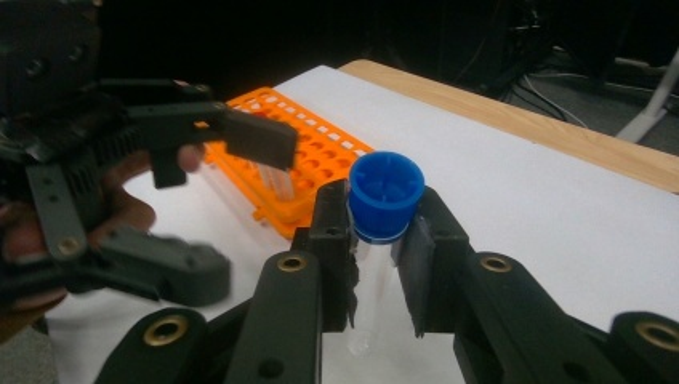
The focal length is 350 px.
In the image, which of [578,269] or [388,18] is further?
[388,18]

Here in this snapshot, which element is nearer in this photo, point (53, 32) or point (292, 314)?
point (292, 314)

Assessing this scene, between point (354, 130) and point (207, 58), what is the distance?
846 mm

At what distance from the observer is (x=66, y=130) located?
14.2cm

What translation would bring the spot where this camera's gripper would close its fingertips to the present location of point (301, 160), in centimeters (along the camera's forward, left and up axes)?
(24.7, 4.7, 3.8)

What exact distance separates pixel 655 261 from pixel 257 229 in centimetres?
35.0

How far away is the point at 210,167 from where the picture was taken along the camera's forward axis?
1.469 ft

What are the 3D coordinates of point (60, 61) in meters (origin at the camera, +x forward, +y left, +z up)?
(0.148, 0.120, 0.056)

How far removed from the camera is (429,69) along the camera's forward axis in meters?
1.601

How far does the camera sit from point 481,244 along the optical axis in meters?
0.312

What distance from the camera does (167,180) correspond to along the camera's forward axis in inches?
7.39

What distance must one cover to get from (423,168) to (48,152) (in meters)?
0.338

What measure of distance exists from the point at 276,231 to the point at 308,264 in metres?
0.292

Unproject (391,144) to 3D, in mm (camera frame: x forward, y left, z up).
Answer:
(439, -66, 59)

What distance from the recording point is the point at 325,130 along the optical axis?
1.320ft

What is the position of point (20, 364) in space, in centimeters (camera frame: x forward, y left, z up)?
(90.0, 82.5, -44.7)

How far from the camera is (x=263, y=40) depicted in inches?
48.31

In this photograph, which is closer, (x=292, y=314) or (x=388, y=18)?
(x=292, y=314)

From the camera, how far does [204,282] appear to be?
10.0cm

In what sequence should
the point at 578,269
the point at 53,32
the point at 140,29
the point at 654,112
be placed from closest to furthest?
the point at 53,32 → the point at 578,269 → the point at 140,29 → the point at 654,112

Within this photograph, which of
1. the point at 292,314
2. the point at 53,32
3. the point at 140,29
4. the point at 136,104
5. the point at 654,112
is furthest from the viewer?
the point at 654,112

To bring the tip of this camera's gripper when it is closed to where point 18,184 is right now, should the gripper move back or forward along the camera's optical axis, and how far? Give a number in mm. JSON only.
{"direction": "forward", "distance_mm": 20}

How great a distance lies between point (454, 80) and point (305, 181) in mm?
1448

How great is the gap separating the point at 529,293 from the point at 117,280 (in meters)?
0.116

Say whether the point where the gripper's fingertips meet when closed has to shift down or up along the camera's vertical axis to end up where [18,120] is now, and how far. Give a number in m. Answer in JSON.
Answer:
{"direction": "up", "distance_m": 0.035}

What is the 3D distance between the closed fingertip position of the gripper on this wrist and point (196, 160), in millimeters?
111

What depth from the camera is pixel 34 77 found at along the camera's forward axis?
140mm
